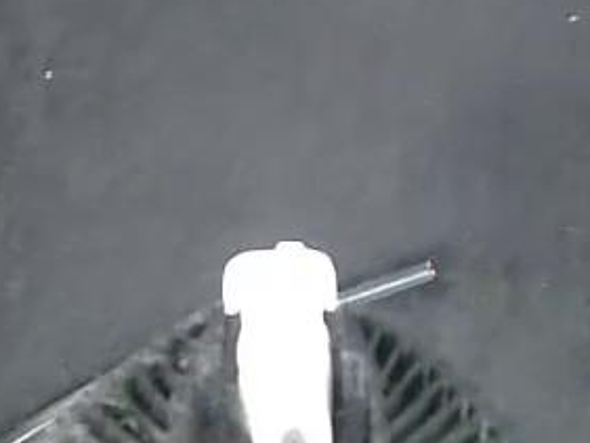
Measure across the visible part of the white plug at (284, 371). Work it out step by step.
True size ≈ 1.2 cm
Endpoints: (238, 371), (330, 371)
Size in pixels = 330 - 238 = 92 px
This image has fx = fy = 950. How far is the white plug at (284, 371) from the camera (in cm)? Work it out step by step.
Distance from the camera = focal length * true size / size in pixels = 950 * 1.2 / 92 = 12.4 cm
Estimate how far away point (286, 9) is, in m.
0.195
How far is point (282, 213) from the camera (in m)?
0.199
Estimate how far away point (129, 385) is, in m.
0.110
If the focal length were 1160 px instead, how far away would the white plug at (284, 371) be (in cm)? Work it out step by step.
Distance from the camera = focal length * true size / size in pixels = 1160 * 1.2 / 92 = 15.1 cm
